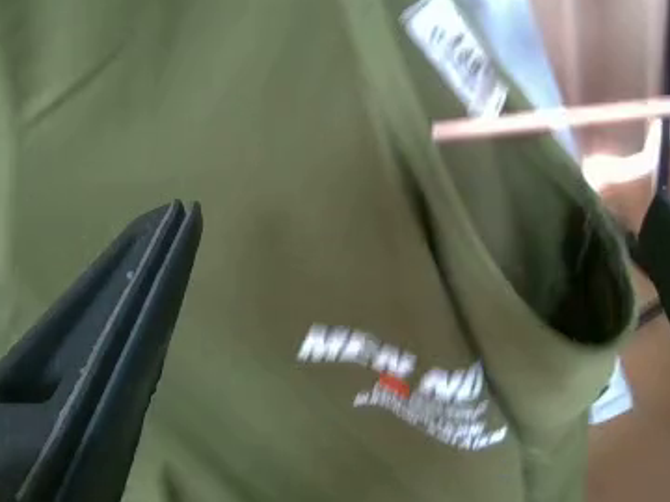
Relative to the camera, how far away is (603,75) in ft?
3.420

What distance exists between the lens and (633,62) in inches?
41.21

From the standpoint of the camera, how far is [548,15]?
0.909 metres

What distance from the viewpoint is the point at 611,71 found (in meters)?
1.042

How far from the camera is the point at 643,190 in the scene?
1.220 meters

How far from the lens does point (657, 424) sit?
39.82 inches

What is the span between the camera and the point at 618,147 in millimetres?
1180

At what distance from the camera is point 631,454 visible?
3.281ft

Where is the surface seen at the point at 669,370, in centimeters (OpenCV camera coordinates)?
(60.2, 21.6, 105.1)

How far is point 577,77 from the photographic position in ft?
3.364
